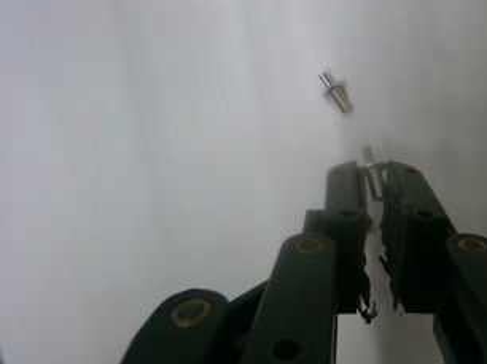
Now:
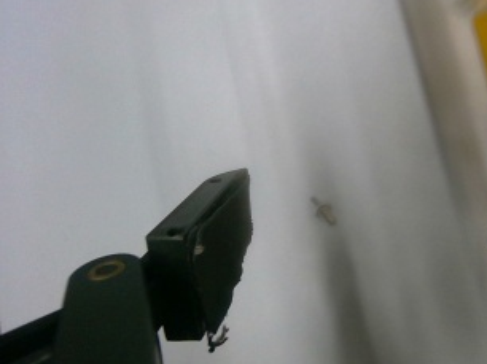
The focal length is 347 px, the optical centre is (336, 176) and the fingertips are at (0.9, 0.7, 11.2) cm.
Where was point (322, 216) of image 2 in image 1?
[335, 99]
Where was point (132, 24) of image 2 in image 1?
out of view
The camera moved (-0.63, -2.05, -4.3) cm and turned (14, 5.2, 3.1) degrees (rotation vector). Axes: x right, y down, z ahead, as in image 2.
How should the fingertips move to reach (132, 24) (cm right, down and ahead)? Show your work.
Same point in image 1: out of view, so can't triangulate
Depth ≈ 18.6 cm
Right of the camera = (x - centre x) * depth / focal length = (132 - 336) * 18.6 / 347 = -10.9 cm
Down from the camera = (y - centre y) * depth / focal length = (24 - 176) * 18.6 / 347 = -8.1 cm
From the fingertips = (right, down, depth) - fingertips = (-10.9, -8.1, 18.6) - (0.9, 0.7, 11.2) = (-11.8, -8.8, 7.4) cm
Would the fingertips close on that exact spot? no
